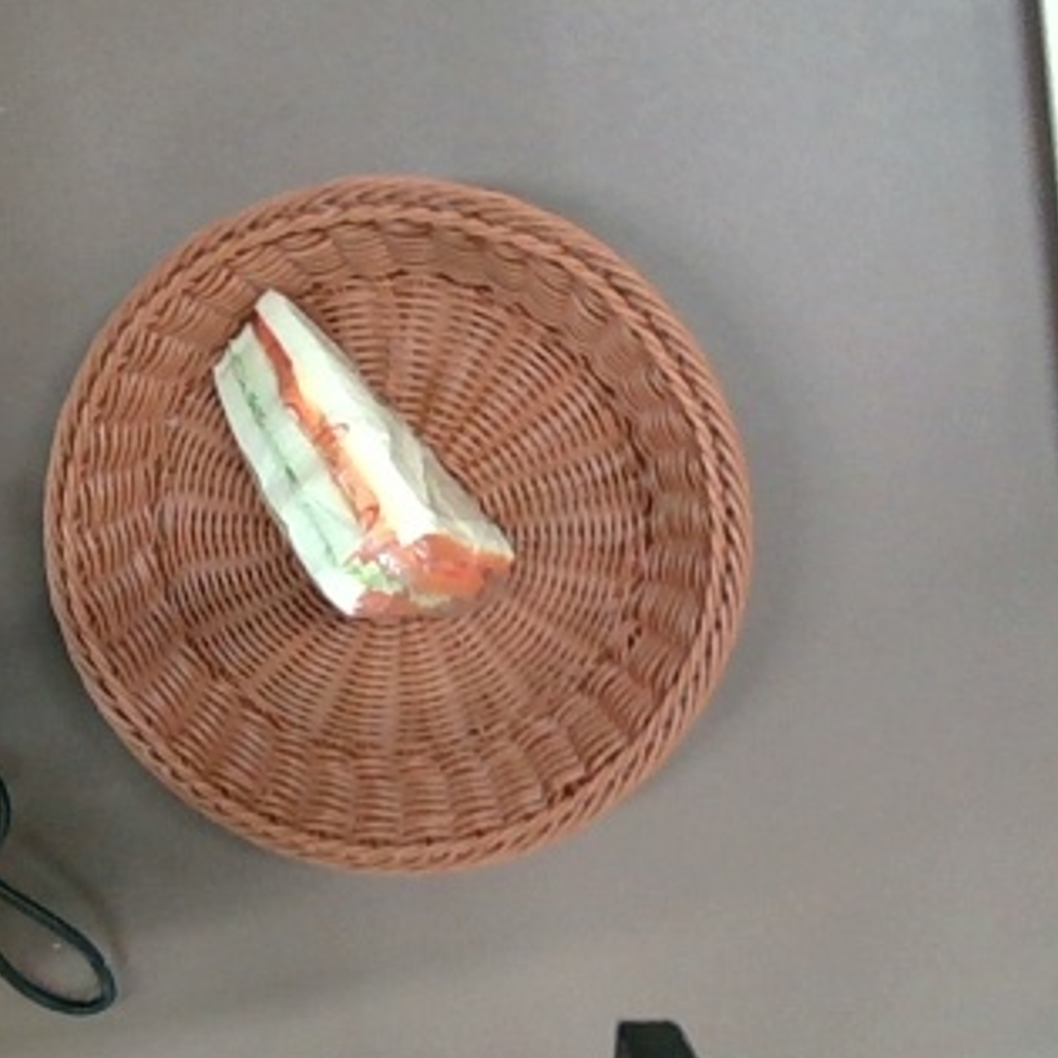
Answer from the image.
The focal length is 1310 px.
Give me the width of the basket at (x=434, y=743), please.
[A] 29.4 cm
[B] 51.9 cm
[A]
